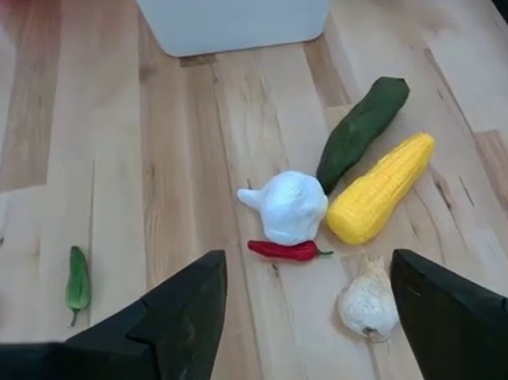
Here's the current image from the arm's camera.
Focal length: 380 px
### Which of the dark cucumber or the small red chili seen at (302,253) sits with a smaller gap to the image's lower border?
the small red chili

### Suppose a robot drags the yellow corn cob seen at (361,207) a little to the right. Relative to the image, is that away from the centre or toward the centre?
away from the centre

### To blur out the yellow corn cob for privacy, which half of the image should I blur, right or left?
right

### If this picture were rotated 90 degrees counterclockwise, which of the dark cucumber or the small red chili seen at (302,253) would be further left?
the dark cucumber

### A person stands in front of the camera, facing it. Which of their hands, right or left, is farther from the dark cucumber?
right

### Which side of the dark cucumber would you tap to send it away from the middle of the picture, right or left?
left

